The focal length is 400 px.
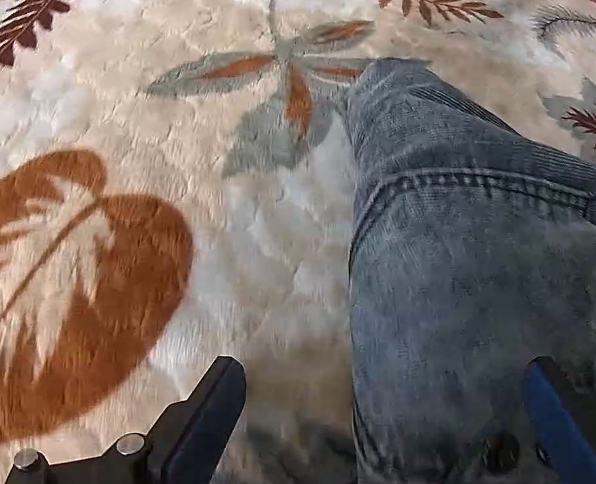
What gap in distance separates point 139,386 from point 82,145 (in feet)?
0.355

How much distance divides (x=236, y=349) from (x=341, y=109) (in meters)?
0.133

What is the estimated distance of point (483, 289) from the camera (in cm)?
11.6

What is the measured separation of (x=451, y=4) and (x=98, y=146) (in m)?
0.288

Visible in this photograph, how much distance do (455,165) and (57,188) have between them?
0.524ft

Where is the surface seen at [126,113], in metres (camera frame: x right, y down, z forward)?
(-0.084, -0.060, 0.173)

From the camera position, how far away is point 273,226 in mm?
160

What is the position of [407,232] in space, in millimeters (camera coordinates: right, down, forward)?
(36, -3, 131)

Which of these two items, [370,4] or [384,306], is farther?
[370,4]

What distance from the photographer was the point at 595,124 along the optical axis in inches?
10.12

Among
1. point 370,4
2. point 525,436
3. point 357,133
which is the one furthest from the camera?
point 370,4

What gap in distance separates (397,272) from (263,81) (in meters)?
0.129

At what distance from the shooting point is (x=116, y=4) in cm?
20.8

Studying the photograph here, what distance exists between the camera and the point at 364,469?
0.367ft

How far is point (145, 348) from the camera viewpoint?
0.124m

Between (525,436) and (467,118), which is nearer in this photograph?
(525,436)

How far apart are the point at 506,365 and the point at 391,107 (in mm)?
113

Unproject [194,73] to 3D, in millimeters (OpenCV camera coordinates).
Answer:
(-57, -86, 192)

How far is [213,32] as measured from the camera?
0.209 meters

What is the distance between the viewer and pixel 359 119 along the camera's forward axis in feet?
0.581

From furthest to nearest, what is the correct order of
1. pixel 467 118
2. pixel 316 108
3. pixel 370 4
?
pixel 370 4 → pixel 316 108 → pixel 467 118

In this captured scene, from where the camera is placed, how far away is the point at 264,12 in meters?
0.226

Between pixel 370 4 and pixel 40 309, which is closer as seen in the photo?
pixel 40 309
